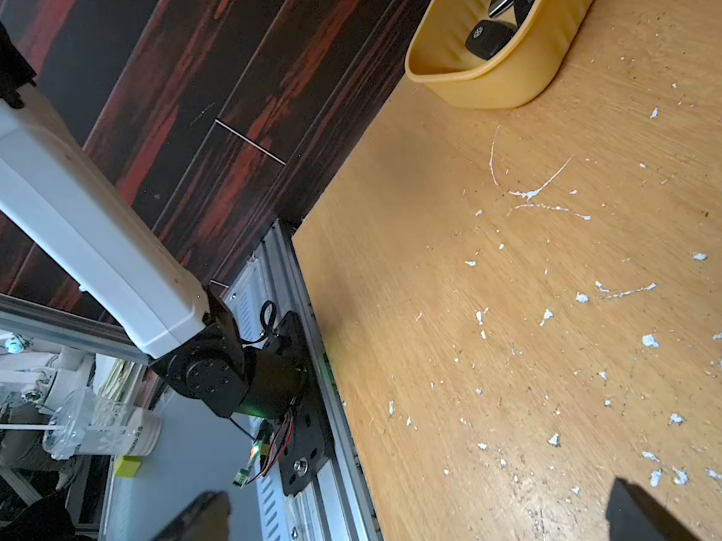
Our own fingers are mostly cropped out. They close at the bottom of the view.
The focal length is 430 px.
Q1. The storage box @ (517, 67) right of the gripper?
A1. Yes

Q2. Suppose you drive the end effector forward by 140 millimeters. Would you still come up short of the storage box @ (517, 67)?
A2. Yes

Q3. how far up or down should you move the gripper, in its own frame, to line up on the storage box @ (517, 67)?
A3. 69 millimeters up

